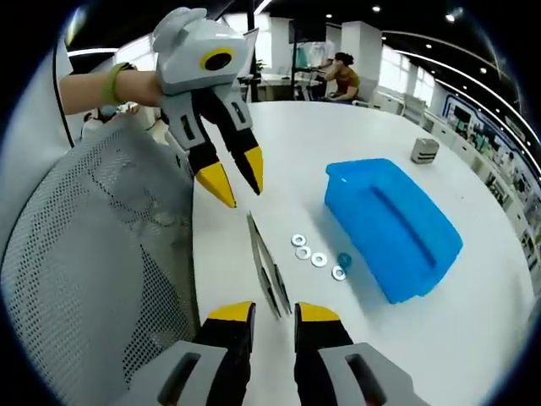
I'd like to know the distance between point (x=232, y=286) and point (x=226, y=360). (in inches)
About 4.2 in
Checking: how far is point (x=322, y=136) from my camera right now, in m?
About 0.370 m
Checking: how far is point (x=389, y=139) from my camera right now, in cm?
About 41.9 cm
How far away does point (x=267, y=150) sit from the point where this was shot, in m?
About 0.312 m
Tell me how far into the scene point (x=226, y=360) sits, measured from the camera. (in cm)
About 4.6 cm
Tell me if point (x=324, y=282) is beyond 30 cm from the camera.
No
